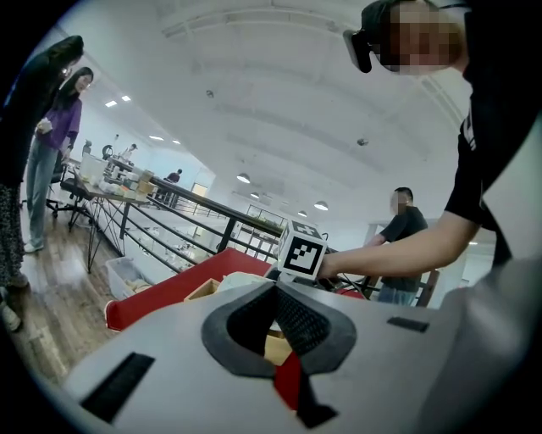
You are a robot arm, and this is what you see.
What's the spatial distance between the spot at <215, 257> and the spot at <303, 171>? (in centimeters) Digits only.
489.2

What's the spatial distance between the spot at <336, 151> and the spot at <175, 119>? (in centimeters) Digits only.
454.2

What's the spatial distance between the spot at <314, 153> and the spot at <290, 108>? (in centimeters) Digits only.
158.5

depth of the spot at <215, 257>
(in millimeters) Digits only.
654

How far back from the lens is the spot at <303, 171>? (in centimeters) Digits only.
483.7

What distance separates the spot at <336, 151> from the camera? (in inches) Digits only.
127.4

